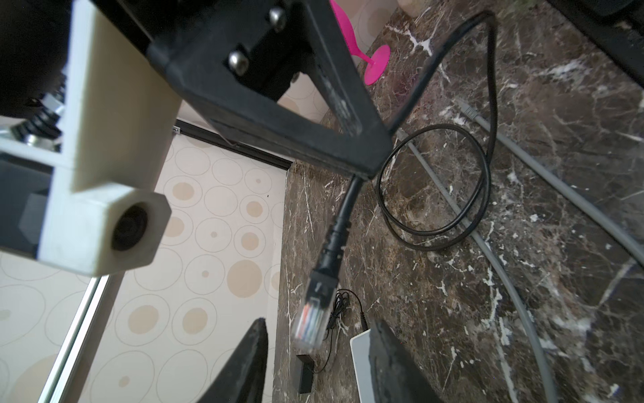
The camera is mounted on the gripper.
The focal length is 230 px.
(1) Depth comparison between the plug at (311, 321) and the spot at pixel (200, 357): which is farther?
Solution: The spot at pixel (200, 357).
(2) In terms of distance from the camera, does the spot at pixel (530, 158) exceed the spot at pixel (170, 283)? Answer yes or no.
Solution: No.
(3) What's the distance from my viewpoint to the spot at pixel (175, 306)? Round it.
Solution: 58 centimeters.
